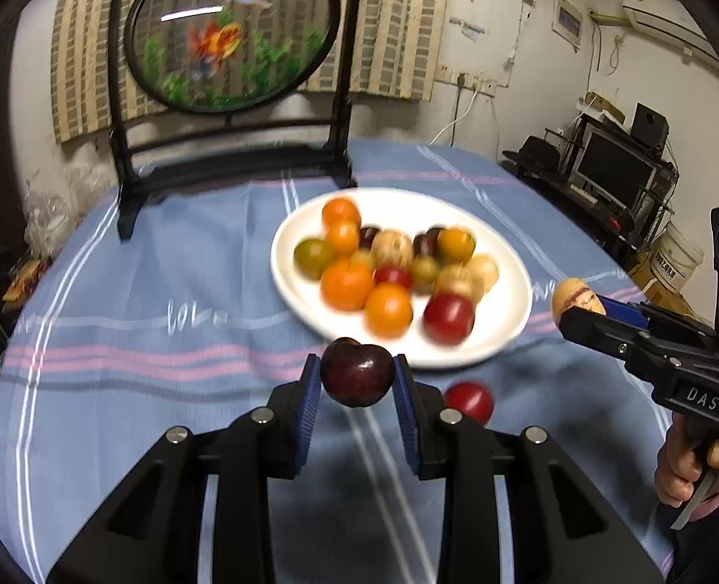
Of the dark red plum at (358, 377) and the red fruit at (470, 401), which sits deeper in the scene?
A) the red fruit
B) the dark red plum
A
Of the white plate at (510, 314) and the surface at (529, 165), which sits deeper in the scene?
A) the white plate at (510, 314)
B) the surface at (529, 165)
B
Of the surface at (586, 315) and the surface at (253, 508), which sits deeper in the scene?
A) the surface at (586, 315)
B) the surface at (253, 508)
A
